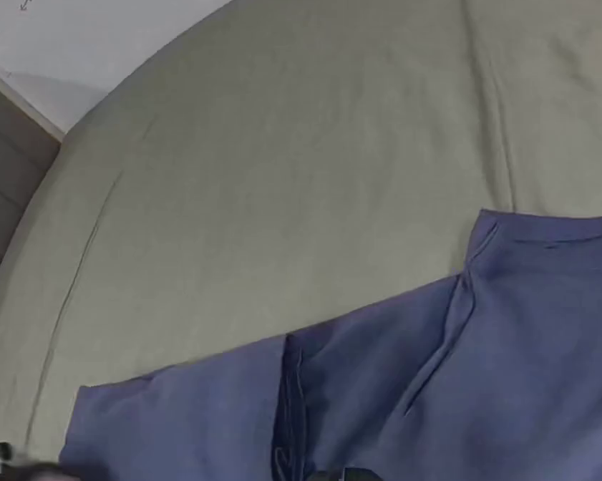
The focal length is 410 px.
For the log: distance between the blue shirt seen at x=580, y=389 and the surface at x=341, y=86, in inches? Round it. 13 in
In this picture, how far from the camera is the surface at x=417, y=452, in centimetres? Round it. I'd estimate 16 cm.
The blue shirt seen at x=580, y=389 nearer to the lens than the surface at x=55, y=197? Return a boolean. true
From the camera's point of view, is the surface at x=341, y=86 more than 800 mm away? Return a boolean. false
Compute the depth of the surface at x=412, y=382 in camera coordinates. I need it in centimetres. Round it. The depth is 18 cm.
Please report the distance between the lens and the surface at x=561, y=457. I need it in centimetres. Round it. That's 12 cm.
